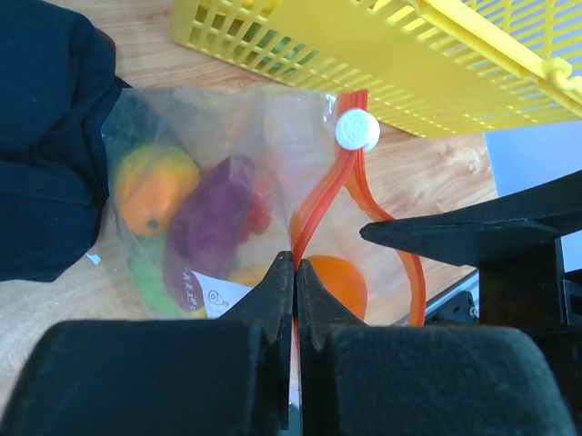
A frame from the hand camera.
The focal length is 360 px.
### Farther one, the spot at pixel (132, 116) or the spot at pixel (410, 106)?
the spot at pixel (410, 106)

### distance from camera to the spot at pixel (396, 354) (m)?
0.033m

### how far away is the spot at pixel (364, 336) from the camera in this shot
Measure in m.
0.034m

